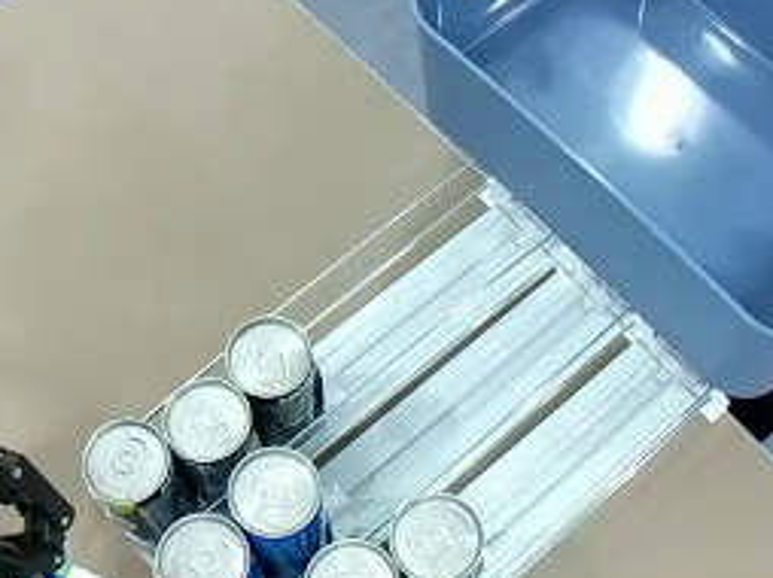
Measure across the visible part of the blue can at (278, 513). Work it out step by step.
Physical span ≈ 4.5 cm
Opposite edges: (248, 533), (317, 489)
Span in the image = √((317 - 248)² + (533 - 489)²) = 82 px
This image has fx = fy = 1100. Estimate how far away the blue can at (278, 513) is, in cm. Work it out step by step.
Distance from the camera = focal length × physical span / span in the image = 1100 × 4.5 / 82 = 60.4 cm
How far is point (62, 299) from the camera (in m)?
0.792
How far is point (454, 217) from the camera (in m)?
0.820
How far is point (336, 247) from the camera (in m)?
0.811
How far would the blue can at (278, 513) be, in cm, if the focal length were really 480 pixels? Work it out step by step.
Distance from the camera = focal length × physical span / span in the image = 480 × 4.5 / 82 = 26.3 cm
